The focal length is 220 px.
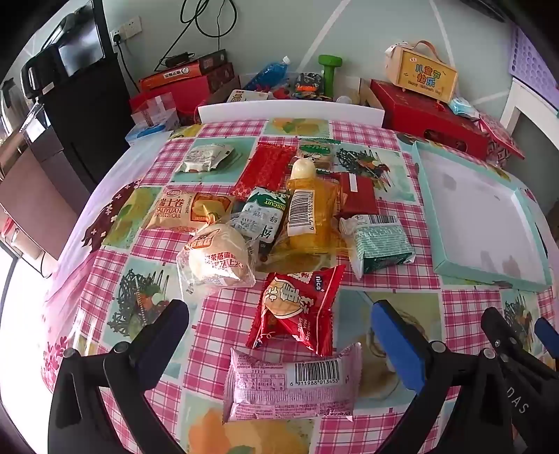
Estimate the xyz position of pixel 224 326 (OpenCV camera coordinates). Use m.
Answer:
(-0.050, 0.079, 0.181)

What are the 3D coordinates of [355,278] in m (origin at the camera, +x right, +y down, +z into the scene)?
(0.076, 0.038, 0.202)

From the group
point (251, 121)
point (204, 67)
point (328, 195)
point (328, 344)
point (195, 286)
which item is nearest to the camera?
point (328, 344)

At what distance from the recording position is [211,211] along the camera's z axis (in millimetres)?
217

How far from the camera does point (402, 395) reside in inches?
5.16

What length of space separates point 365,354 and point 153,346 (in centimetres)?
16.8

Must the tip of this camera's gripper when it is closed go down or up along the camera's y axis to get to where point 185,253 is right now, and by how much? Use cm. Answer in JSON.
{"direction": "up", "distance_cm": 2.4}

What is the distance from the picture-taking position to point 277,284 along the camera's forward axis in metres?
0.156

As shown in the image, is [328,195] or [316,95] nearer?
[328,195]

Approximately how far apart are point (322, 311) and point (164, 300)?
161 millimetres

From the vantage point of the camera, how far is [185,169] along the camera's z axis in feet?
0.983

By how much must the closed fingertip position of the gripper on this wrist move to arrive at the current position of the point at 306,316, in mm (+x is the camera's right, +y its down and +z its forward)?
(20, 18, 10)

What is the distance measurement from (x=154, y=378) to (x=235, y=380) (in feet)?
0.300

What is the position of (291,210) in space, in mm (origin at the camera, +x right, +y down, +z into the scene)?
(12, -27, 194)

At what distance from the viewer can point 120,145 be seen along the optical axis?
0.503m

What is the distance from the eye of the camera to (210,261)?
6.07 inches

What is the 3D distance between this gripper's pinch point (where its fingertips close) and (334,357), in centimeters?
6.8

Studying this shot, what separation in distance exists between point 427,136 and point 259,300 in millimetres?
529

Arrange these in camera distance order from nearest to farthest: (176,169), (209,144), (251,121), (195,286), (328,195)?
(195,286) < (328,195) < (176,169) < (209,144) < (251,121)

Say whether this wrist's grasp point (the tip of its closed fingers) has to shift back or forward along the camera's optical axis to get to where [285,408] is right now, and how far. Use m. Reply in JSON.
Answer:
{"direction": "back", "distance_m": 0.018}

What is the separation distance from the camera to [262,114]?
0.395m

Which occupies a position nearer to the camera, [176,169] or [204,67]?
[176,169]

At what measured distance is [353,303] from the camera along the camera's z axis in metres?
0.188

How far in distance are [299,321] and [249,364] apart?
5.0 centimetres

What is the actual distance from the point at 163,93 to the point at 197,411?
71.1 cm

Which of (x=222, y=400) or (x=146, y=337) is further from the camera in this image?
(x=222, y=400)

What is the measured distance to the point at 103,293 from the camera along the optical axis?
7.78 inches
